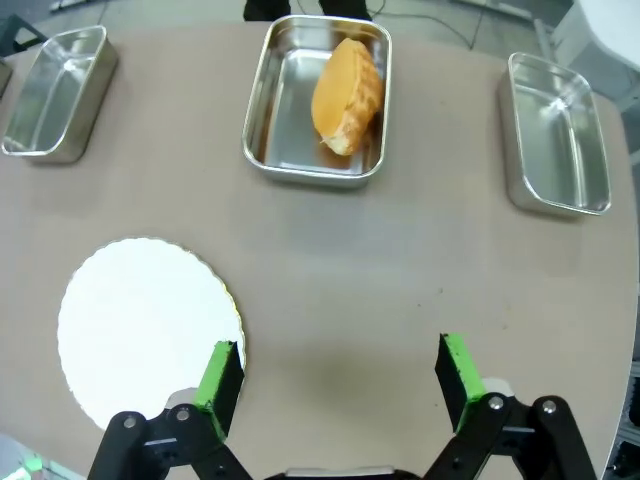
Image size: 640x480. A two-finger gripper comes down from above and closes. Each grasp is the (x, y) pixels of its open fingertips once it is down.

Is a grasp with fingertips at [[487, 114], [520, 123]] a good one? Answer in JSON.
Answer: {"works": true}

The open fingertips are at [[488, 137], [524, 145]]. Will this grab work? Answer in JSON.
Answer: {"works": true}

